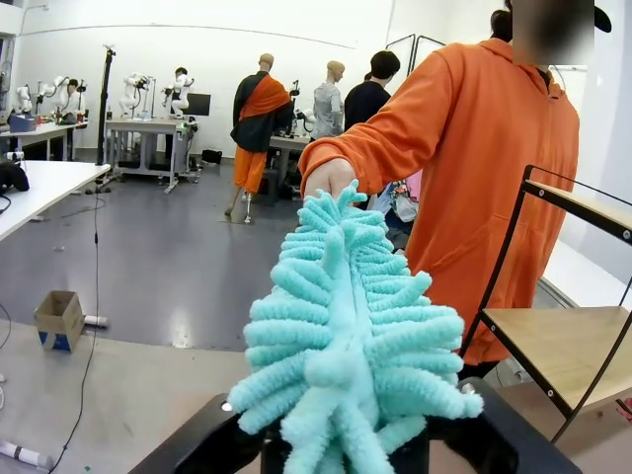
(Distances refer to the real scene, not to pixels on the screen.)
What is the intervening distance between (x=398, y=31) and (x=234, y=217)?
14.140 feet

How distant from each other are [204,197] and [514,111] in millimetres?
4024

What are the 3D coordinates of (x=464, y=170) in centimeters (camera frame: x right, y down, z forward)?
(27.1, -13.3, 60.8)

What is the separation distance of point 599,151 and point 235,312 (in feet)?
7.843

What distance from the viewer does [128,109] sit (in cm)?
413.8

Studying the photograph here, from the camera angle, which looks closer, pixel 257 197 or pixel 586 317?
pixel 586 317

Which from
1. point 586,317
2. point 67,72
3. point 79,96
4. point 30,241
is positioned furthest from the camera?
point 67,72

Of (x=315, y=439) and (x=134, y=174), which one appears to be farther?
(x=134, y=174)

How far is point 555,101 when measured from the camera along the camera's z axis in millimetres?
597

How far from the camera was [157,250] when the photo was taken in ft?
9.035

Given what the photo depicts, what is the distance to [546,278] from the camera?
1.059 m

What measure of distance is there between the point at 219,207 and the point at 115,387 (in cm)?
277.3

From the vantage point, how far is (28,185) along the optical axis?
103.0 centimetres

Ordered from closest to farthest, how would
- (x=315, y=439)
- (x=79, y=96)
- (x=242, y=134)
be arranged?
(x=315, y=439) < (x=242, y=134) < (x=79, y=96)

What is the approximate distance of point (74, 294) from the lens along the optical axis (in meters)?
1.572

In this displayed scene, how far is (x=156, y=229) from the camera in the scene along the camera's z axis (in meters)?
3.136

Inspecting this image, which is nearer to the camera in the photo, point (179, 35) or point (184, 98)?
point (184, 98)

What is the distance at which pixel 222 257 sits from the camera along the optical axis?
285.8cm

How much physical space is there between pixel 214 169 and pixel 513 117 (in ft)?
18.348

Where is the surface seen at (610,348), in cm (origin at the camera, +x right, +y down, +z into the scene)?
(42.5, 15.2, 37.3)

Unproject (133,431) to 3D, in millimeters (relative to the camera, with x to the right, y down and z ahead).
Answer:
(-768, 790, 1216)

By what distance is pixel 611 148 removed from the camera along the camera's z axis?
56.62 inches

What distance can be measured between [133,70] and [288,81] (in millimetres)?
2686
